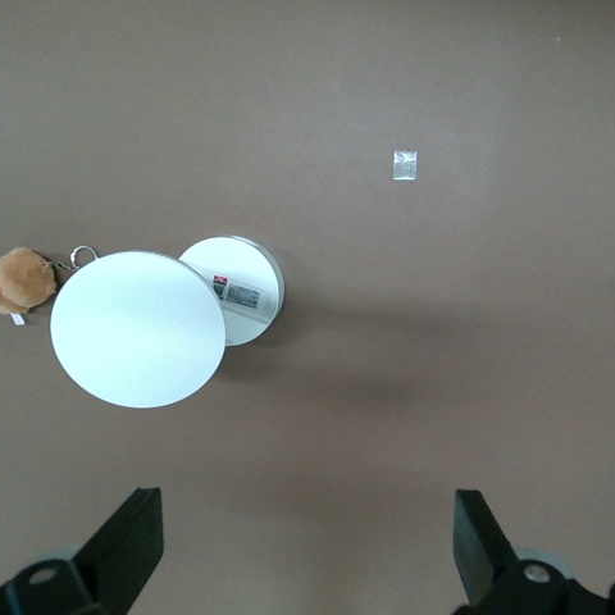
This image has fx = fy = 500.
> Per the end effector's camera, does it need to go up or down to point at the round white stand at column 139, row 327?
Move the hand up.
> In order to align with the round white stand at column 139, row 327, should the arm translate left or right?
left
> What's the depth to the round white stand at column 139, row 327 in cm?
That's 34.8 cm.
